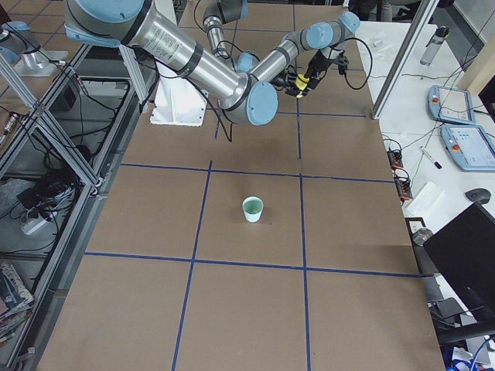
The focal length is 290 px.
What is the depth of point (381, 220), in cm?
111.3
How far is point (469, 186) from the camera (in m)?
1.336
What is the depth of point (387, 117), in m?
1.604
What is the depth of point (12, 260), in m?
1.763
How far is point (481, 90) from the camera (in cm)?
171.0
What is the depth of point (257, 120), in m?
0.783
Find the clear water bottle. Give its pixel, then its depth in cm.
(442, 32), 174.3 cm
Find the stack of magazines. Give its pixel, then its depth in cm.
(16, 300), 152.4 cm
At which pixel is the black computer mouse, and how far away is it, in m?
(483, 195), 1.276 m
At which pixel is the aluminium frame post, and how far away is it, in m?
(424, 13), 1.016 m
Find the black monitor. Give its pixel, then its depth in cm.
(462, 249), 82.7 cm
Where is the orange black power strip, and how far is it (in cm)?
(401, 178), 130.0 cm
